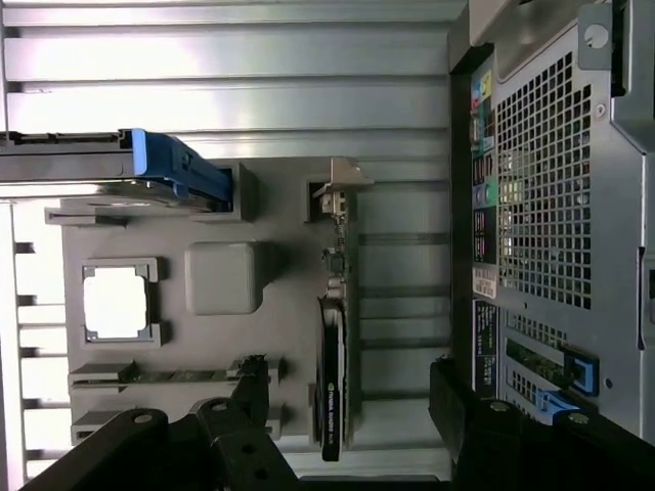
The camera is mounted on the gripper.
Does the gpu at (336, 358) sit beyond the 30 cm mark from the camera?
No.

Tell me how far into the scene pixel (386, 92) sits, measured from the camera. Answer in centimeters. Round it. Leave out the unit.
30

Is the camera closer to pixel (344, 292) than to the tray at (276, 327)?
Yes.

